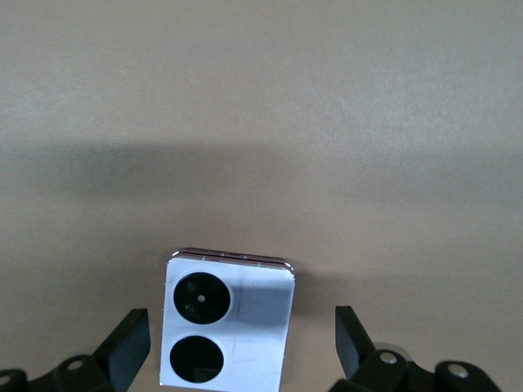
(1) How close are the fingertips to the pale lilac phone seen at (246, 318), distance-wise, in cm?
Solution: 2
